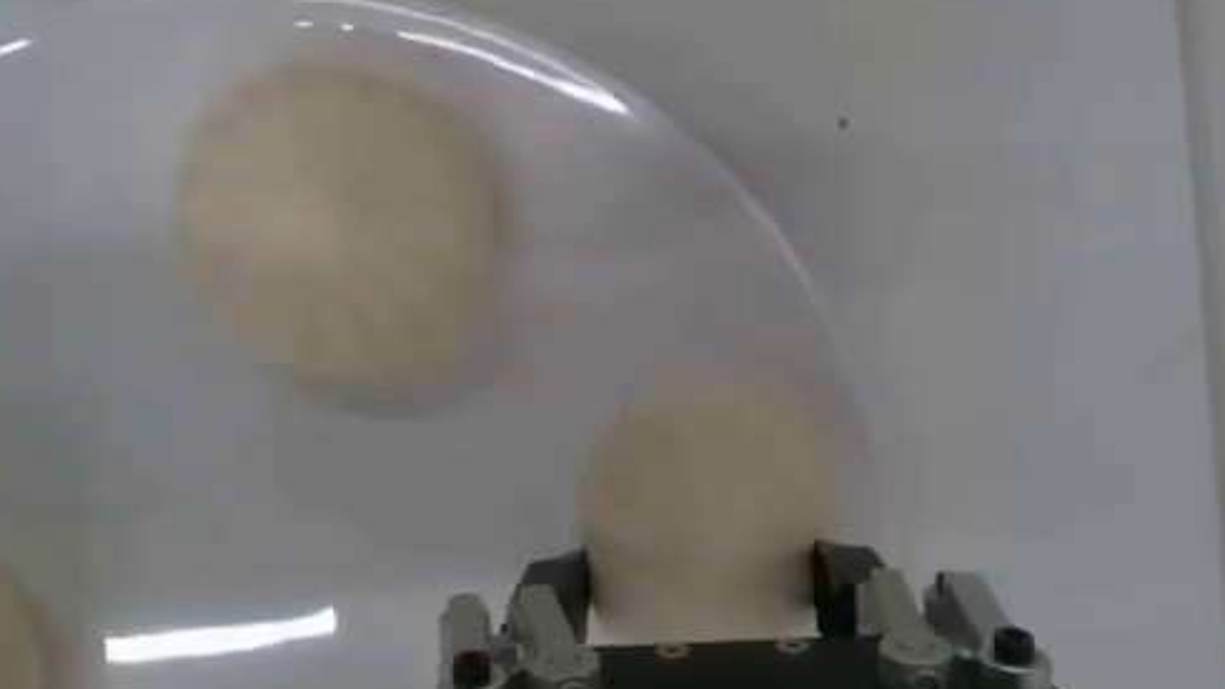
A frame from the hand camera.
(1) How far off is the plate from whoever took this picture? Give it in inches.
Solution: 9.8 inches.
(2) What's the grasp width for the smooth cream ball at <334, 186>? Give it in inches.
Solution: 3.5 inches.
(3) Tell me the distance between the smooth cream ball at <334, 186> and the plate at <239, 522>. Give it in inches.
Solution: 4.2 inches.
